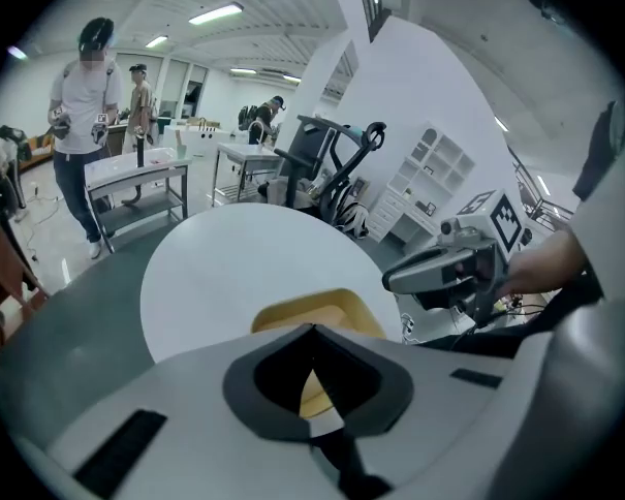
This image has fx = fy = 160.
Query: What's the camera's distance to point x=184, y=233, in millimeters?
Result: Its depth is about 241 millimeters.
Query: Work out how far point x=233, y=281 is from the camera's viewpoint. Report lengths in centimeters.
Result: 23.2 centimeters or so.
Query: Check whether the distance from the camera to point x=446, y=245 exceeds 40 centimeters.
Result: nope
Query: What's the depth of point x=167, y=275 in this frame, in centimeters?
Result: The depth is 17.8 centimeters.
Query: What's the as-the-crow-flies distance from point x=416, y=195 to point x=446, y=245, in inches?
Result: They're about 104.4 inches apart.
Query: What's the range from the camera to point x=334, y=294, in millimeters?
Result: 239 millimeters, roughly.
